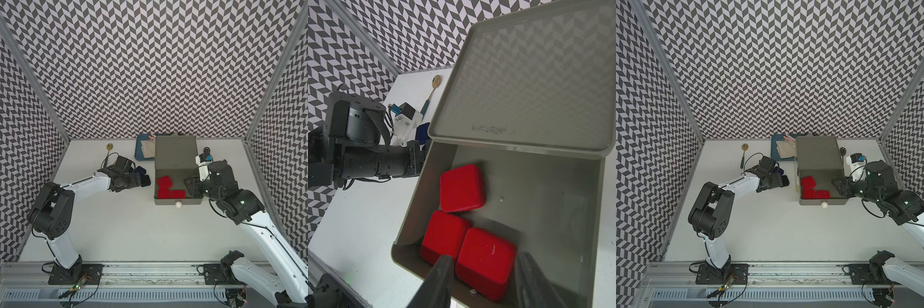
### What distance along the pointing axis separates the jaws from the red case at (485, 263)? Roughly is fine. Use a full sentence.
Looking down the gripper's axis, the fingertips are behind the red case at (485, 263) by 6 cm.

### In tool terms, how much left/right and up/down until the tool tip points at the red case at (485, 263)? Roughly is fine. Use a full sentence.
Aligning the claw with the red case at (485, 263) in the end effector's frame takes 1 cm right and 8 cm down.

